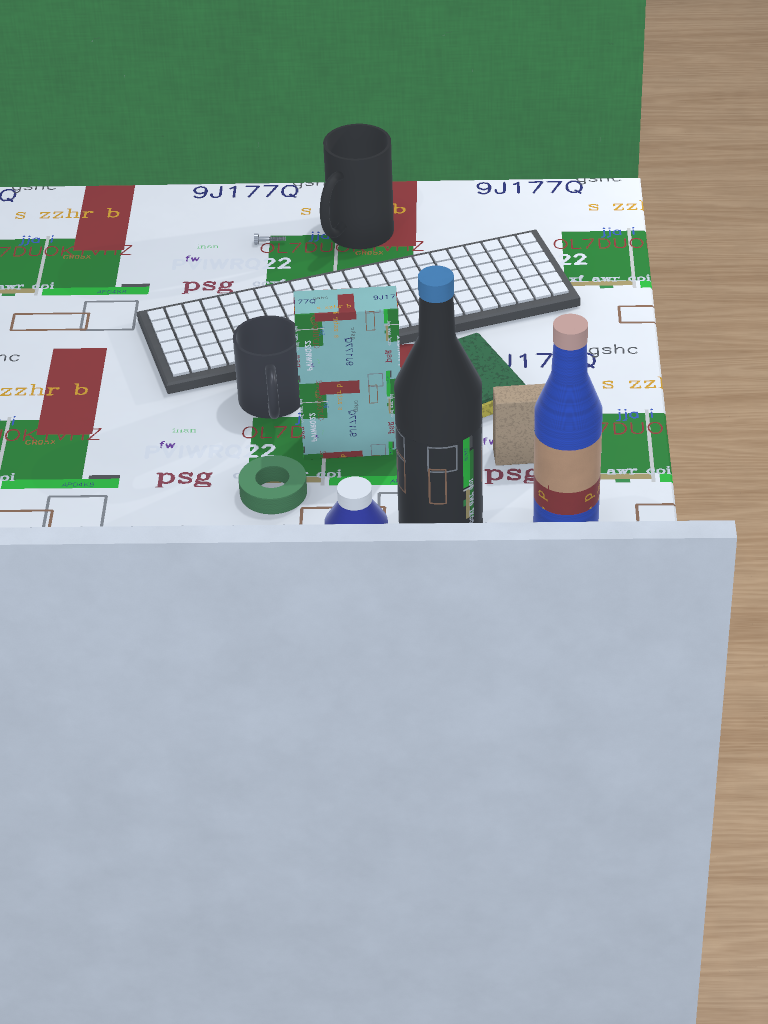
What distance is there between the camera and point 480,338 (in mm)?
2444

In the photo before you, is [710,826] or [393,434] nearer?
[710,826]

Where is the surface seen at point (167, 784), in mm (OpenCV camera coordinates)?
(-180, 226, 2045)

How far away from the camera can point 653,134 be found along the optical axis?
407.6 centimetres

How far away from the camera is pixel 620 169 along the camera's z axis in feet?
9.410

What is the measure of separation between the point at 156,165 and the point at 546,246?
54.2 cm

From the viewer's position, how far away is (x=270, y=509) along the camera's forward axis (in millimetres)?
2285

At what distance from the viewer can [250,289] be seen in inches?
99.87

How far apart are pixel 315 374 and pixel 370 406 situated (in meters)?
0.065

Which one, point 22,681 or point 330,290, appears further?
point 330,290

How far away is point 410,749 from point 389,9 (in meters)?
1.045

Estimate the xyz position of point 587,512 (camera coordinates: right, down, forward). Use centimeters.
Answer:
(18.3, 0.0, 222.0)

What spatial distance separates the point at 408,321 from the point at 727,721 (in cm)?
82.9

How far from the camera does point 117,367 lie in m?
2.466

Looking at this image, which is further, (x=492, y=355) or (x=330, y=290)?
(x=492, y=355)

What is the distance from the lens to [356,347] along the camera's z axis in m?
2.263

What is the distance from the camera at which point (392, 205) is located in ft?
8.554
